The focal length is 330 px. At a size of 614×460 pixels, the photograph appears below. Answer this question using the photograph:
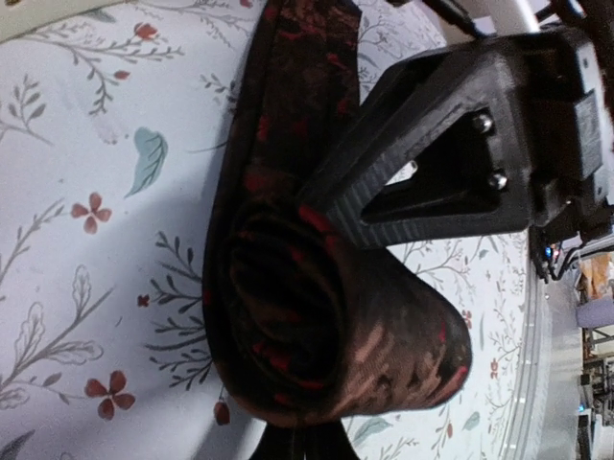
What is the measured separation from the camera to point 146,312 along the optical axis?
88 millimetres

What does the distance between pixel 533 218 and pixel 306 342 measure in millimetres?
93

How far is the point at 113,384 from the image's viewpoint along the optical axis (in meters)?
0.075

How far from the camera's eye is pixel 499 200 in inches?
3.93

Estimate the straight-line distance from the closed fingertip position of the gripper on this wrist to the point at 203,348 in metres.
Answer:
0.035

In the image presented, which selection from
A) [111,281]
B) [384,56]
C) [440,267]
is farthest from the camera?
[384,56]

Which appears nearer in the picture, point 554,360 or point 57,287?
point 57,287

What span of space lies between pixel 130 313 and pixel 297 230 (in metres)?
0.056

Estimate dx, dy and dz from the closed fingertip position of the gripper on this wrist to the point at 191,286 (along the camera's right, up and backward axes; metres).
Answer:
(-0.037, 0.032, -0.007)

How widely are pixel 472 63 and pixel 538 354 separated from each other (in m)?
0.383

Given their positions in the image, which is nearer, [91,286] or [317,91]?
[91,286]

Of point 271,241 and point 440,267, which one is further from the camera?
point 440,267

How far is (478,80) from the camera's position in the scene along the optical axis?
8.1 cm

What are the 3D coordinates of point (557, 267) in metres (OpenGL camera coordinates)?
(0.448, -0.075, -0.456)

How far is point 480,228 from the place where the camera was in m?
0.106

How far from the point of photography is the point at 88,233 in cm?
8.4

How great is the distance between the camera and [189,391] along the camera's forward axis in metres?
0.088

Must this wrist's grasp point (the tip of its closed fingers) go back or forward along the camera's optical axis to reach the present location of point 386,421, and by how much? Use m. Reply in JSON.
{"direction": "forward", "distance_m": 0.038}

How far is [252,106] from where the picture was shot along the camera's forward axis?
0.139m

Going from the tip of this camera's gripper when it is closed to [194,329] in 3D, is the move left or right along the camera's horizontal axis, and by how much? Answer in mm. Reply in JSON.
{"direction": "left", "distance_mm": 35}

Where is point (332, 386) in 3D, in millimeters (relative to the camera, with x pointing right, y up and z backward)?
(7, -37, -69)

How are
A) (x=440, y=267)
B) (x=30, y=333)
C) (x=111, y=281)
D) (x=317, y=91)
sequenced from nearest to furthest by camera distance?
(x=30, y=333)
(x=111, y=281)
(x=317, y=91)
(x=440, y=267)

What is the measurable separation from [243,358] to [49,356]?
58 mm

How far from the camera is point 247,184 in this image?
0.404ft

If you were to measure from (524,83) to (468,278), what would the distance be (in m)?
0.175

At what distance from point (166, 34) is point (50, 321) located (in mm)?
126

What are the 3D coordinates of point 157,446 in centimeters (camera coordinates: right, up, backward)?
(-4.3, -6.6, -7.5)
